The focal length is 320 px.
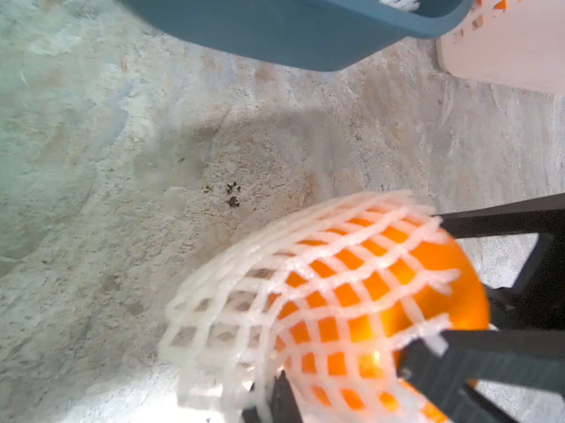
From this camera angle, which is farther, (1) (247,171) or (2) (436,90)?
(2) (436,90)

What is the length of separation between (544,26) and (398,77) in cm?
7.1

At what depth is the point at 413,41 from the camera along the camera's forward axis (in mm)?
209

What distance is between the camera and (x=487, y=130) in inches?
10.06

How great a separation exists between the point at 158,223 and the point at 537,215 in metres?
0.156

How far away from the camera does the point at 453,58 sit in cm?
21.4

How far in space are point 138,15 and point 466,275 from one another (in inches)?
5.79

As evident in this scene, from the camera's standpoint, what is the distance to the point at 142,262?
4.73 inches

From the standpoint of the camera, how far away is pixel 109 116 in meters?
0.115

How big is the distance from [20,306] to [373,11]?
0.146 m

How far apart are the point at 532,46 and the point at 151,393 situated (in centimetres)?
24.5

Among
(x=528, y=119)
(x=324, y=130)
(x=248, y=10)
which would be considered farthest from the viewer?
(x=528, y=119)

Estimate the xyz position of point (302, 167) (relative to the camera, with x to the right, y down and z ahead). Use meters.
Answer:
(0.010, -0.021, 0.161)

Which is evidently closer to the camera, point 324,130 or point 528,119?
point 324,130

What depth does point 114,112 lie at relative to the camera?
0.381ft

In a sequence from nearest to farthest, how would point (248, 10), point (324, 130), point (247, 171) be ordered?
point (248, 10), point (247, 171), point (324, 130)

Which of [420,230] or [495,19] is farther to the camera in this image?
[495,19]

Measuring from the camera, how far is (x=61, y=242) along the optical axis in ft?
0.351

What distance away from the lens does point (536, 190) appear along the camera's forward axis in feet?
0.983

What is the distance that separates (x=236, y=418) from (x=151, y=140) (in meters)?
0.096

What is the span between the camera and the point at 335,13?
103mm

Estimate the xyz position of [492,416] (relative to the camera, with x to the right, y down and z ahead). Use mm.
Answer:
(54, 50, 84)

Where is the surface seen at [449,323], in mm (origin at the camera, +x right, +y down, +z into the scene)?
(50, 32, 97)
